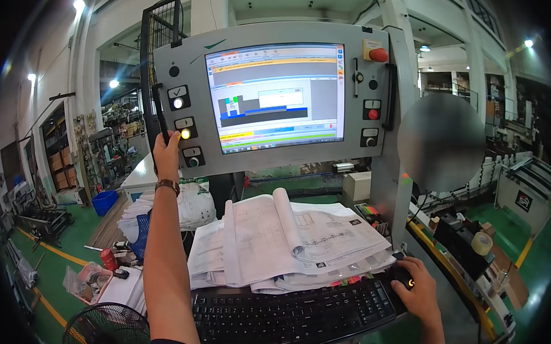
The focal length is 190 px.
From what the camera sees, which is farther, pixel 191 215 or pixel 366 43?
pixel 191 215

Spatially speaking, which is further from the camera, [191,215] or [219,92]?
[191,215]

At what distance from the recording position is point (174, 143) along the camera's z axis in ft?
1.325

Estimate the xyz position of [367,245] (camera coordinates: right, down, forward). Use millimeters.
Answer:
(242, 194, 439)

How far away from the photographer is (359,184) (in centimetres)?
145.9

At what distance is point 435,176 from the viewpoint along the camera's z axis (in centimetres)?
187.4

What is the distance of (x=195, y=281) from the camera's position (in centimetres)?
39.5

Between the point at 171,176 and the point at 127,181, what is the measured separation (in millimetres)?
1865

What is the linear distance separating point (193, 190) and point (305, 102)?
0.555m

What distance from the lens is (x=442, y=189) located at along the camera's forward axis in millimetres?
1829

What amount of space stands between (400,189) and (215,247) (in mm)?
560

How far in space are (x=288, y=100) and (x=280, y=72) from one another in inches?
2.99

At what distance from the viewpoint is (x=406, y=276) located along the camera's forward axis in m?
0.315

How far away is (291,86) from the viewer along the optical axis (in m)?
0.438

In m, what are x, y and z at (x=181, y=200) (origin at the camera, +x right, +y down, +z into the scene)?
(-0.378, 0.113, 0.695)

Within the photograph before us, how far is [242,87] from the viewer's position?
431 mm

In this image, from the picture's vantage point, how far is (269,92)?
0.443 meters

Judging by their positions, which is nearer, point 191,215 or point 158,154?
point 158,154

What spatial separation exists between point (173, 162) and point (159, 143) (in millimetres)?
78

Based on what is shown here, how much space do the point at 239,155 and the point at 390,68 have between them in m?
0.507

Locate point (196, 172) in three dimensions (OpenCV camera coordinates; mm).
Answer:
(-231, 1, 525)
